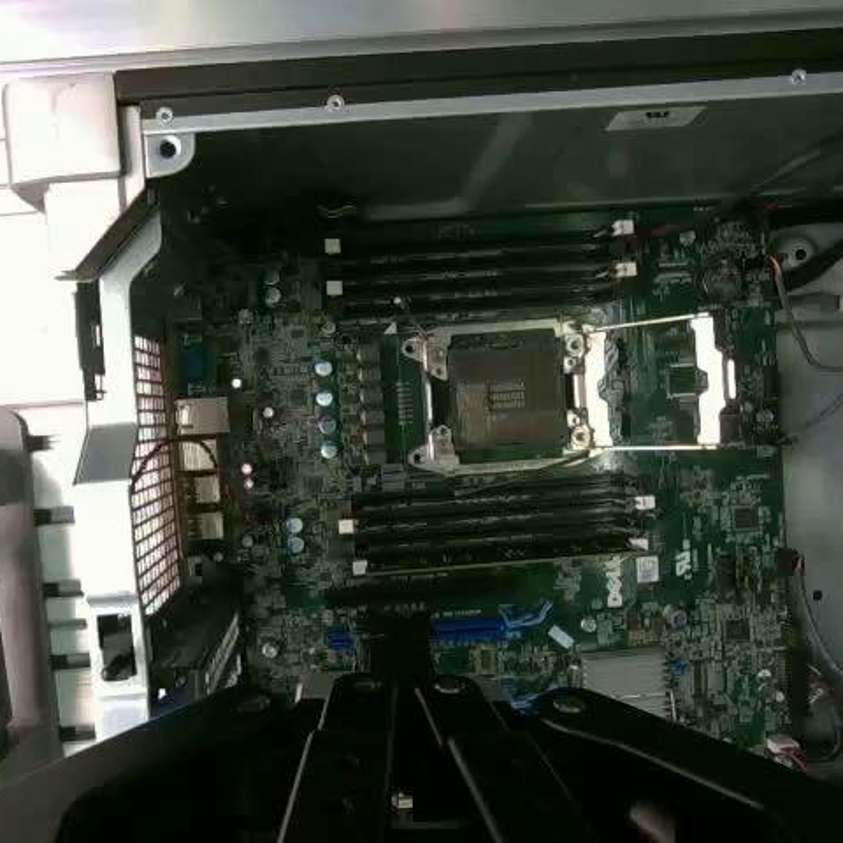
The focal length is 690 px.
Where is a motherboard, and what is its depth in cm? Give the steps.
Location: (494, 429)
Opposite edges: (469, 222), (487, 682)
Size in the image = sqrt((487 - 469)^2 + (682 - 222)^2) = 460 px
True size: about 23.6 cm
Depth = focal length * true size / size in the image = 690 * 23.6 / 460 = 35.4 cm
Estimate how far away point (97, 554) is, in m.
0.203
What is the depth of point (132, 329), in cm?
21.8
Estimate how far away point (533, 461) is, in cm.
35.3
